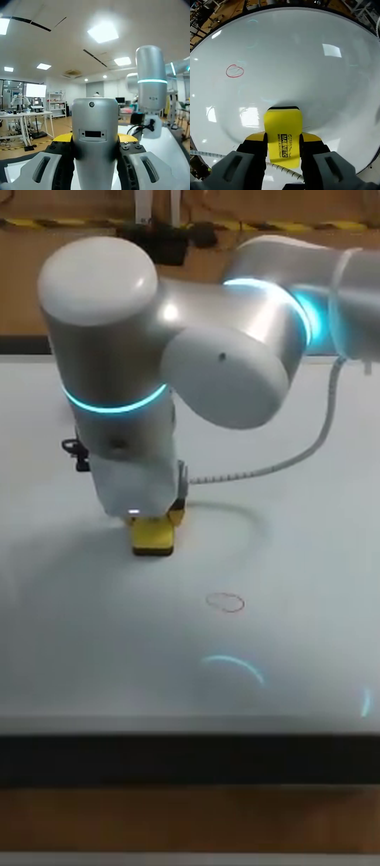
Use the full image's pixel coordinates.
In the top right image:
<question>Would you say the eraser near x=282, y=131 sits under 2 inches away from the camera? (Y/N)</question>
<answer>N</answer>
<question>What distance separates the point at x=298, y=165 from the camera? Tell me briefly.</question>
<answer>Maybe 3.6 inches.</answer>
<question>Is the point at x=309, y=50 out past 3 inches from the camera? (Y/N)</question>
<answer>Y</answer>
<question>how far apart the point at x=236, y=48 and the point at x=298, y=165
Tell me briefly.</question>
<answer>I'd say 9.0 inches.</answer>
